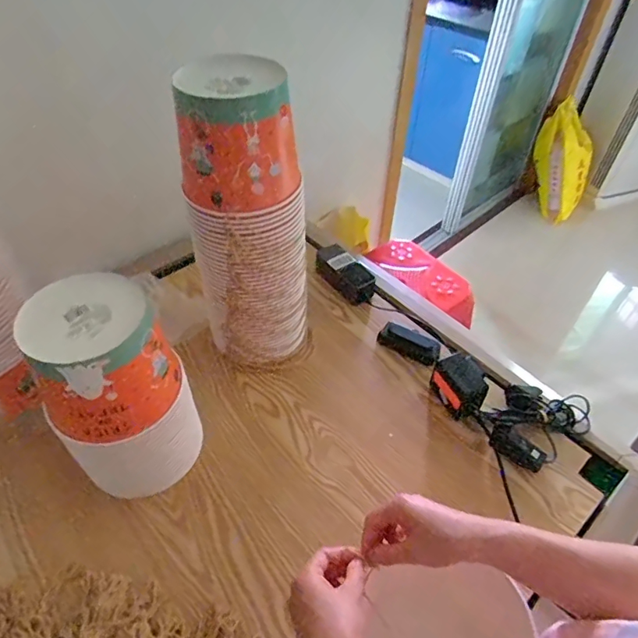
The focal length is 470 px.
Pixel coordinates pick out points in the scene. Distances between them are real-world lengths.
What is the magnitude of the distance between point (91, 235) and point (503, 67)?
1.700 m

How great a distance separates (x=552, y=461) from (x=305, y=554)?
374 mm

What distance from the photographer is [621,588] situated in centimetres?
38.8

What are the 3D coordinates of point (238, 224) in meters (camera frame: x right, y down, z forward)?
(-0.100, -0.118, 0.587)

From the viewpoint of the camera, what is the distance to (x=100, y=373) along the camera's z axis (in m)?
0.465

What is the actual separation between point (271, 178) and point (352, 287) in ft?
1.227

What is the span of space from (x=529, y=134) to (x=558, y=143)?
0.434 feet

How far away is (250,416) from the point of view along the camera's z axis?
73.2 cm

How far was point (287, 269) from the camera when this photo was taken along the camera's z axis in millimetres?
670

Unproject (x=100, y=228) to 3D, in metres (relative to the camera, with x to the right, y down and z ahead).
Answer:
(-0.386, -0.159, 0.834)

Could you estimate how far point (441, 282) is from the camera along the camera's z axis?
1.196m

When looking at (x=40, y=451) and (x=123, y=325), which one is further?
(x=40, y=451)

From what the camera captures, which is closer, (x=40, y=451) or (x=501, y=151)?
(x=40, y=451)

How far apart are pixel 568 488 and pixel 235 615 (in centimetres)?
47.5

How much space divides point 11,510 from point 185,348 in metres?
0.326

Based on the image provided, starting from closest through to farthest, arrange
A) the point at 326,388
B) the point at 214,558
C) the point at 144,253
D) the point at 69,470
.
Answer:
the point at 214,558 < the point at 69,470 < the point at 326,388 < the point at 144,253

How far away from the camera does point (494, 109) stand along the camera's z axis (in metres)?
1.989

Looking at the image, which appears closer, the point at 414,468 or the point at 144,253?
the point at 414,468

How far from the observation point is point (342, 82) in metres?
1.372

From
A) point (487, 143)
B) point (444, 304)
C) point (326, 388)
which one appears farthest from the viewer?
point (487, 143)

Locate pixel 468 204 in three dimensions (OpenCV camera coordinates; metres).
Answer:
(0.797, -0.609, 2.523)

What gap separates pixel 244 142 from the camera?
0.527 meters

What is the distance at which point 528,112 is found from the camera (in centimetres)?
204.1
